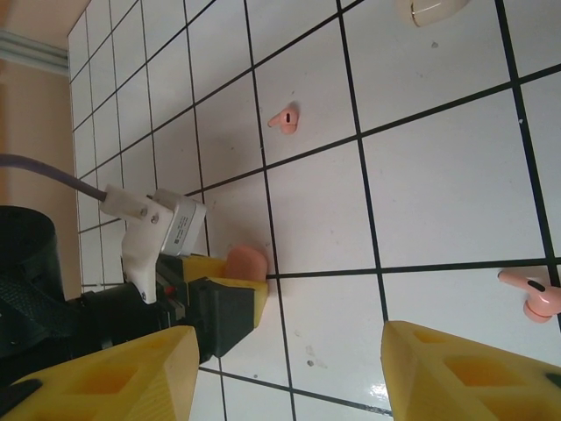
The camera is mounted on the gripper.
Which piece, left or right, would the tiny salmon-pink stemmed plastic earbud located at (287, 117) land in if the picture were sliced top to bottom at a point between the pink earbud located at (542, 304) and the tiny salmon-pink stemmed plastic earbud located at (287, 117)?
Answer:
left
If the pink earbud located at (542, 304) had been mistakenly moved to exactly where the tiny salmon-pink stemmed plastic earbud located at (287, 117) is, which way would it need to go back in the image, left or right?
Answer:
right
Towing the pink earbud located at (542, 304) and the tiny salmon-pink stemmed plastic earbud located at (287, 117) away from the lens together, is the pink earbud located at (542, 304) the trailing one?
Answer:
yes
